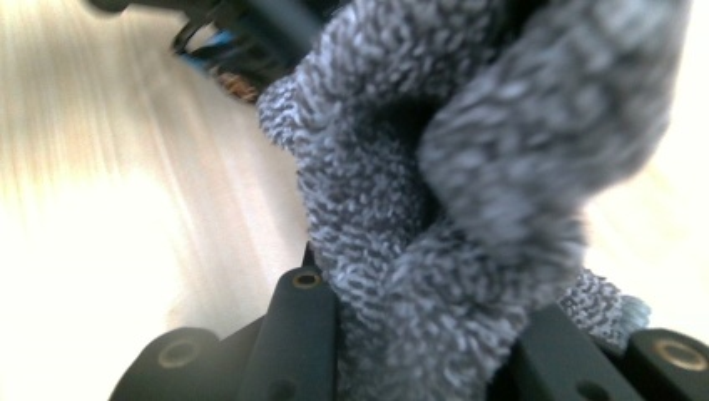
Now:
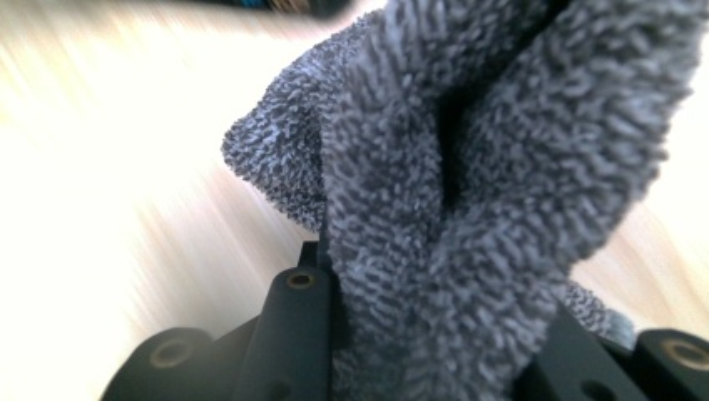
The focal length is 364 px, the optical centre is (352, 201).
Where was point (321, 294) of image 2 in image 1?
on the gripper
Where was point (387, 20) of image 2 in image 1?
moved
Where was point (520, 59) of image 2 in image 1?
moved
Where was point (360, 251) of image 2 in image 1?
moved
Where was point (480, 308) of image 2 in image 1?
moved
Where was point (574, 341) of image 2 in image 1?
on the gripper
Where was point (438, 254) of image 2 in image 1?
moved
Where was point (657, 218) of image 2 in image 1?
out of view
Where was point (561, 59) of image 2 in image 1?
moved
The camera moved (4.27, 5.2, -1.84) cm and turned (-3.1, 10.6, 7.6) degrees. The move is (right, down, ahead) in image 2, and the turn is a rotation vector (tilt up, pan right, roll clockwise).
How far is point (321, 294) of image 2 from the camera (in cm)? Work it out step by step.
In image 1: it moves with the camera, so can't triangulate
Depth ~ 7.3 cm
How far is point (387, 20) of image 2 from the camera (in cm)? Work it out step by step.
In image 1: it moved, so can't triangulate
Depth ~ 6.0 cm
